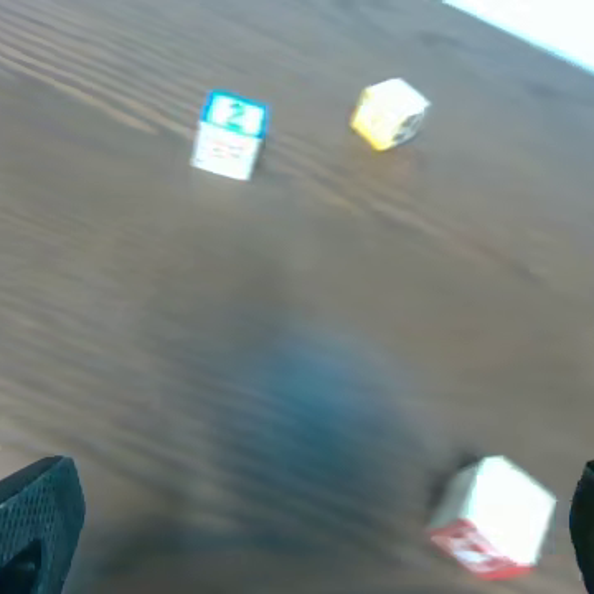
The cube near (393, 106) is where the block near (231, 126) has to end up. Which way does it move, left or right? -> right
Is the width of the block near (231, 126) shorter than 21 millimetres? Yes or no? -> no
